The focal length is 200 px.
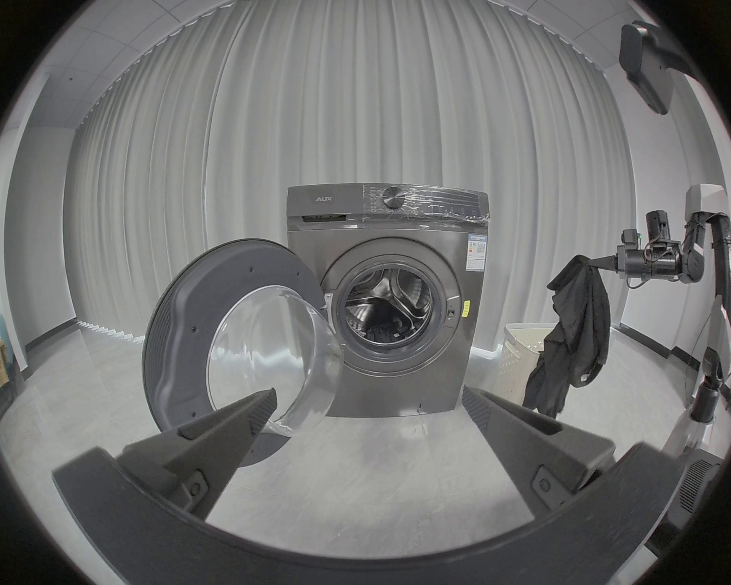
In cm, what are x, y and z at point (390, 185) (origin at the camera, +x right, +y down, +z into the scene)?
(7.0, -28.8, 49.3)

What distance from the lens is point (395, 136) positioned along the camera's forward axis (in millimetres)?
826

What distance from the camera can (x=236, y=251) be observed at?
0.27 m

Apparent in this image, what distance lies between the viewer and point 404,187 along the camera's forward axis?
0.49 metres

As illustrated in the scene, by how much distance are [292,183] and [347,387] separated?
947 mm

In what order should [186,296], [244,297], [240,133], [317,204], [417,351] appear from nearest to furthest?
[186,296] < [244,297] < [317,204] < [417,351] < [240,133]

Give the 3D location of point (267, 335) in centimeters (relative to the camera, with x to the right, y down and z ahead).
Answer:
(-17.5, 7.9, 32.8)

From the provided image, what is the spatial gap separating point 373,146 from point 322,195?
24.55 inches

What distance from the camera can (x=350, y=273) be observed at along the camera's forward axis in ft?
1.85

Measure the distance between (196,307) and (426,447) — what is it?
2.590 ft

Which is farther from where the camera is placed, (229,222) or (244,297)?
(229,222)

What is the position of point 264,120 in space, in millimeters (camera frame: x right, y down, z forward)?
(-503, -851, 723)

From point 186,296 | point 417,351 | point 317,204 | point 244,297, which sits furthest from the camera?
point 417,351

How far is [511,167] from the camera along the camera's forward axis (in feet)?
2.64

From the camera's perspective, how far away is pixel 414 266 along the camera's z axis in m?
0.56

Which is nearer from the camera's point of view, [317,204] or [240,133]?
[317,204]

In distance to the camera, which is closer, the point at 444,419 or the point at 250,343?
the point at 250,343

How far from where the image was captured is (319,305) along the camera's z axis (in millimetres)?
516

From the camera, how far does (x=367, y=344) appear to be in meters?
0.68

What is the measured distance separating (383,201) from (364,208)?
54 millimetres

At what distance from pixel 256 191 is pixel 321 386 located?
920mm

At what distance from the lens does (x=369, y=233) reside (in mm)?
522

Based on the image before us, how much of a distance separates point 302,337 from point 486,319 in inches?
43.33
